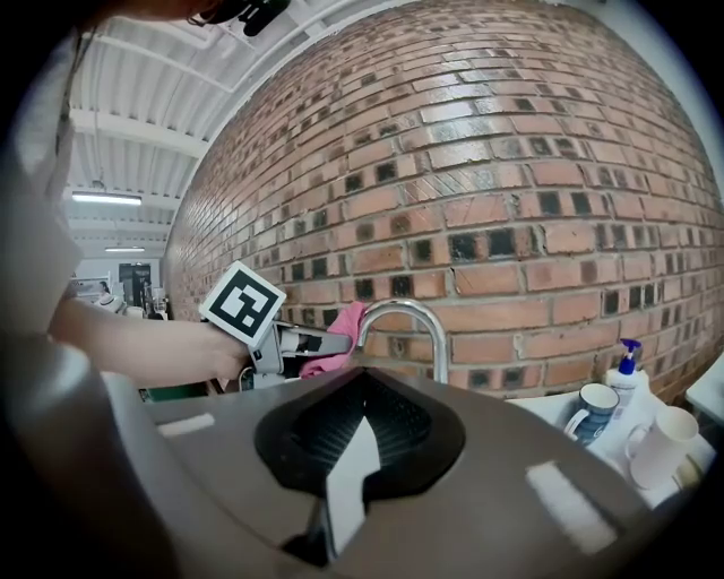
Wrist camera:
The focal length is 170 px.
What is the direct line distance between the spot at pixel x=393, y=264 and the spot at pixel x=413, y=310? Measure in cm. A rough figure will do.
12 cm
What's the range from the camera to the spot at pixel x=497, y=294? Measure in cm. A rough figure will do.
25 cm from the camera.
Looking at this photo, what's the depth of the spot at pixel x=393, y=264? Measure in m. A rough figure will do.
Looks like 0.33 m.
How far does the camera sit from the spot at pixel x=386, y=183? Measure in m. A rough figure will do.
The camera is 0.32 m from the spot at pixel x=386, y=183.
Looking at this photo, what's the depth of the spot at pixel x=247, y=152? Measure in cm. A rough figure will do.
Maybe 59 cm.
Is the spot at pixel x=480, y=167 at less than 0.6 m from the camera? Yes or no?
Yes.
